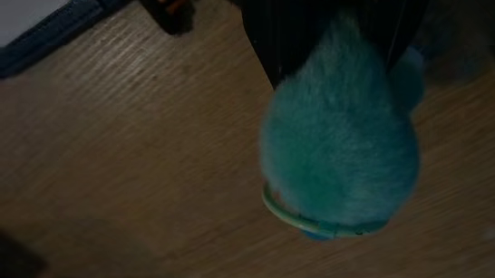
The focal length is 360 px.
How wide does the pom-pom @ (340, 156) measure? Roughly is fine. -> 0.04 m.
